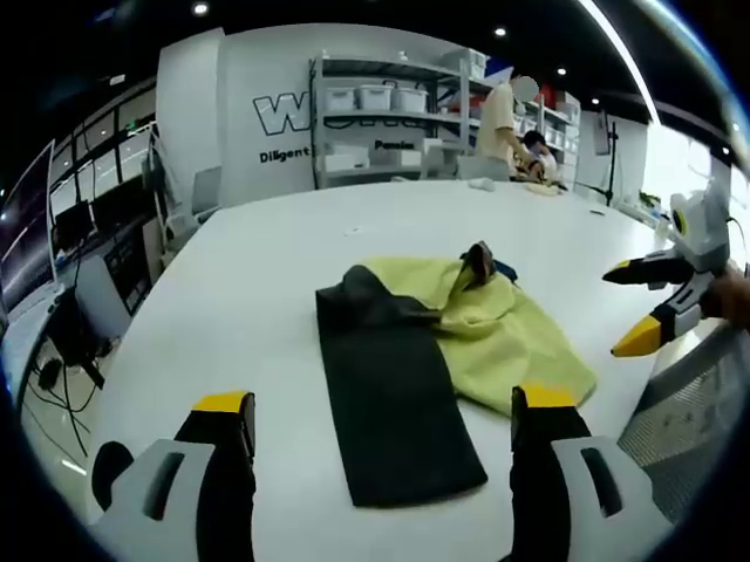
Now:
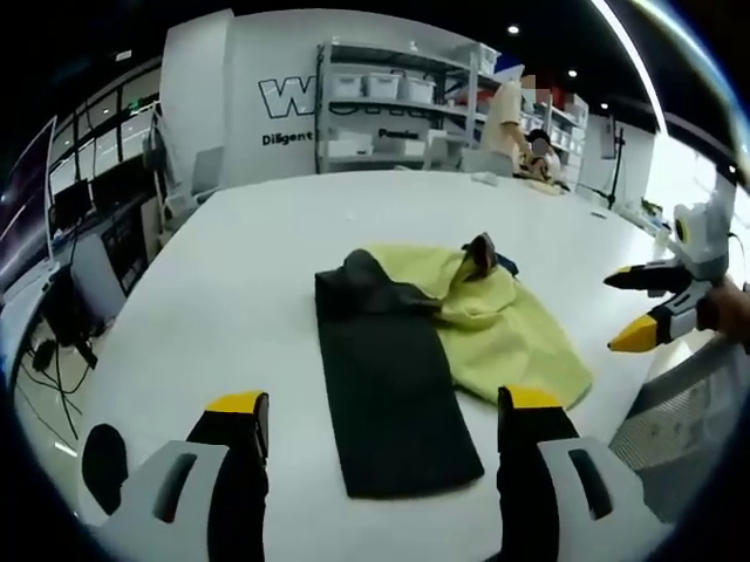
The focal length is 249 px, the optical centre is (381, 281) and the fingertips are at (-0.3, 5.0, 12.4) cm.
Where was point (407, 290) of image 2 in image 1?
[407, 303]
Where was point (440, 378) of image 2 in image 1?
[440, 388]
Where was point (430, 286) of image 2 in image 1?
[429, 297]
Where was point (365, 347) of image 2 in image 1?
[365, 360]
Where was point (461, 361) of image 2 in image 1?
[461, 370]
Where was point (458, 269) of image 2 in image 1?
[457, 279]
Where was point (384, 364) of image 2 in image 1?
[385, 376]
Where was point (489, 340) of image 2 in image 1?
[488, 347]
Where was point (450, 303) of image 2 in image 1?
[449, 313]
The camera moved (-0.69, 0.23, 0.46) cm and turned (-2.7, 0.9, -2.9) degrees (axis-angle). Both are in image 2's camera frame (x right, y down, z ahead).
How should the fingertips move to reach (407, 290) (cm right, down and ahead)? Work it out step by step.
Same point in image 1: (407, 303)
Lens distortion: small
With the camera's turn undone = (407, 303) rotated by (2.7, -0.9, 2.9) degrees = (402, 292)
Shift in x = 402 - 407 = -5 px, too small to triangulate
Estimated depth ≈ 28.2 cm
Right of the camera = (x - centre x) · depth / focal length = (407 - 381) · 28.2 / 249 = 2.9 cm
Down from the camera = (y - centre y) · depth / focal length = (290 - 281) · 28.2 / 249 = 1.0 cm
Offset = (right, down, depth) - fingertips = (2.9, 1.0, 28.2) - (-0.3, 5.0, 12.4) = (3.2, -4.0, 15.8) cm
Would the fingertips close on that exact spot? no
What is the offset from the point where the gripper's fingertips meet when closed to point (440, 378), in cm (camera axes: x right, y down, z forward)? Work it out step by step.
Same point in image 1: (440, 388)
Lens distortion: small
With the camera's turn undone = (440, 388) rotated by (2.7, -0.9, 2.9) degrees = (430, 377)
Shift in x = 430 - 440 = -10 px
Pixels from centre = 430 - 381 = 49 px
Depth = (focal length · move right - pixels from centre · move ahead) / shift = (249 · (-0.69) - 49 · 0.46) / (-10) = (-171.81 - 22.54) / (-10) = -194.35 / (-10) = 19.4 cm
Right of the camera ≈ 4.9 cm
Down from the camera ≈ 8.2 cm
Offset = (right, down, depth) - fingertips = (4.9, 8.2, 19.4) - (-0.3, 5.0, 12.4) = (5.2, 3.2, 7.0) cm
Would the fingertips close on that exact spot? no
